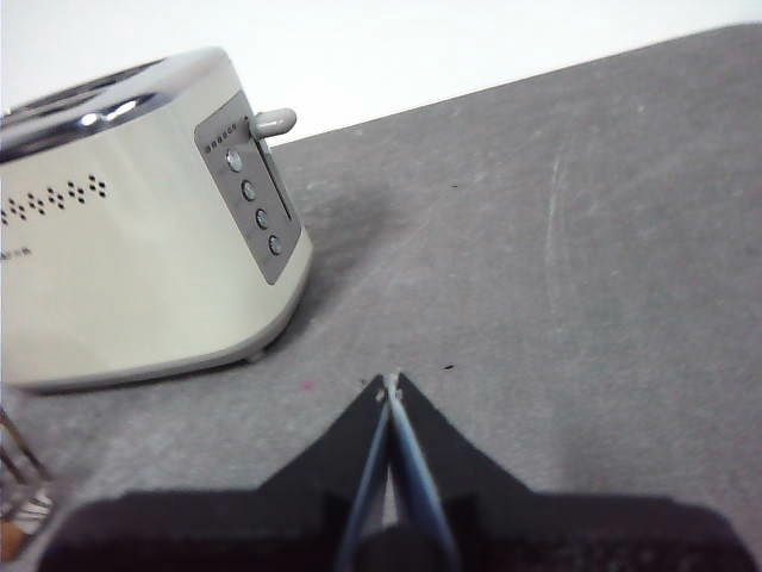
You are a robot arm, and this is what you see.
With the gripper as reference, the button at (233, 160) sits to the left.
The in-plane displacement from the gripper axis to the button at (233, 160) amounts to 9.8 cm to the left and 2.3 cm up.
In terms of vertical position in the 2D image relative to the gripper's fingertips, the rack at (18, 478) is further down.
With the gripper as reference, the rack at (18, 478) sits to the left.
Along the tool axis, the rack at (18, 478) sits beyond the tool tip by 16.8 cm.
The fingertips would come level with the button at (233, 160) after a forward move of 23.8 cm.
